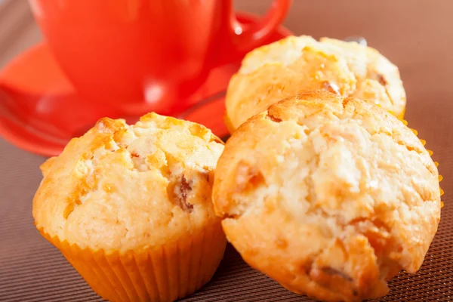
Work out how far the muffin at column 311, row 75 is from the camera's viewpoint. Reply in plain English.
0.287 meters or so.
i need the depth for the cracked muffin crust at column 130, row 184
Reply in plain English.
Close to 0.256 meters.
I want the depth gap: how far behind the point at column 177, row 224 is the point at column 29, row 169? Reply in plain English.
The point at column 29, row 169 is 0.089 meters farther back.
The point at column 423, row 236 and the muffin at column 311, row 75: distance? Reply in plain English.
Looks like 0.081 meters.
Find the depth of the point at column 276, row 113. Reply in plain English.
Its depth is about 0.252 meters.
From this vantage point, how far off is the point at column 423, row 236? Reply in plain English.
0.238 meters.
Estimate the true distance between the point at column 177, row 224 and the cracked muffin crust at column 130, row 184. Reply in plain English.
Best guess: 0.022 meters.
Checking: how far is the point at column 29, row 169 from the point at column 276, row 113? Reply in plain English.
It's about 0.144 meters.
